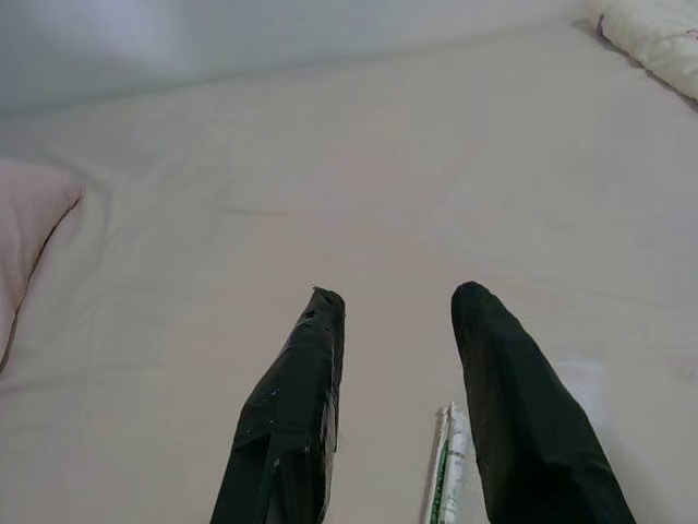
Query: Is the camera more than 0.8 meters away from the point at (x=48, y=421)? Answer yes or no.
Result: No.
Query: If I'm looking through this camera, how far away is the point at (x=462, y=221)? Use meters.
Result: Approximately 0.566 meters.
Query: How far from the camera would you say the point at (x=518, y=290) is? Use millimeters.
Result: Approximately 486 millimeters.
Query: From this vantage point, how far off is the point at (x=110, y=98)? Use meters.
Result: Approximately 0.893 meters.
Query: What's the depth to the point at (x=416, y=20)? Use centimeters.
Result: Approximately 87.0 centimeters.
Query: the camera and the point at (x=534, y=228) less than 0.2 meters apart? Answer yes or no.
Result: No.
